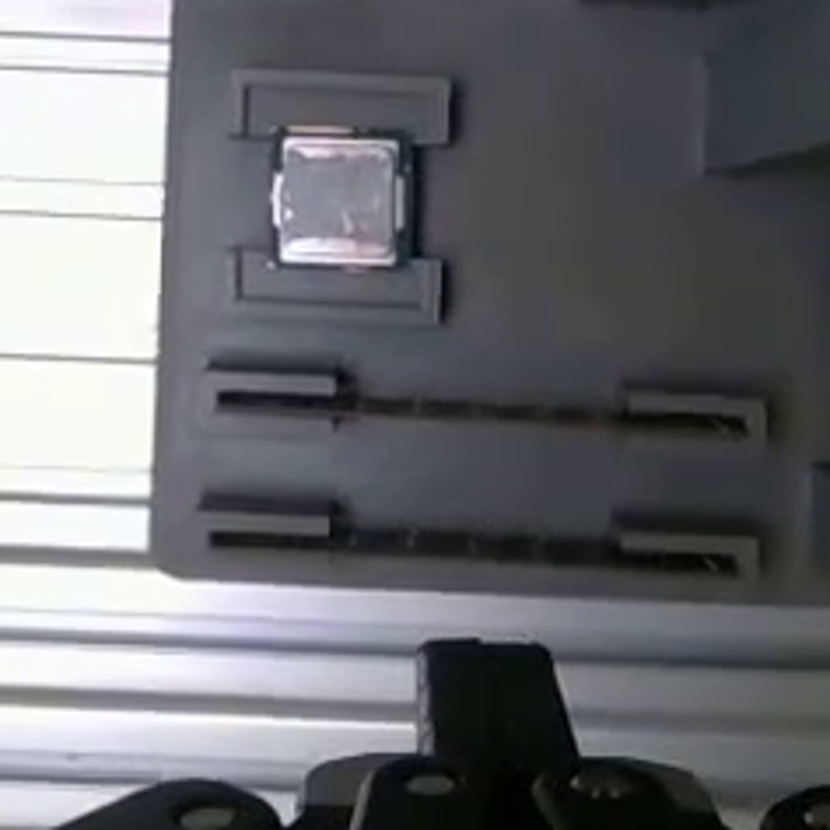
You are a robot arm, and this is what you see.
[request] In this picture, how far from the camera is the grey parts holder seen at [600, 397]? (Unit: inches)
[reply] 14.5 in, roughly.
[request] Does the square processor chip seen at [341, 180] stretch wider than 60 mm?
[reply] no
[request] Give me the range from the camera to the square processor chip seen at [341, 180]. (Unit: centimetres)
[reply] Looks like 35.5 cm.
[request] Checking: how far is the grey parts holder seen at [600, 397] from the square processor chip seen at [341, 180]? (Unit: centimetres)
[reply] That's roughly 9.0 cm.
